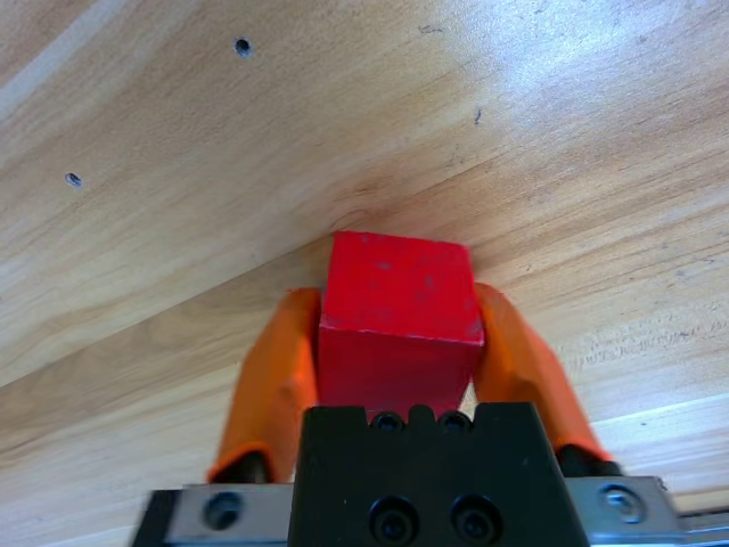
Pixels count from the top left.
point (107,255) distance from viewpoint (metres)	0.148
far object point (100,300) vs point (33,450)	point (33,450)
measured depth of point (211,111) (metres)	0.114
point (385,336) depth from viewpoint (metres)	0.110
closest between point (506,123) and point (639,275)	point (506,123)
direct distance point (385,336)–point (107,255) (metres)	0.101
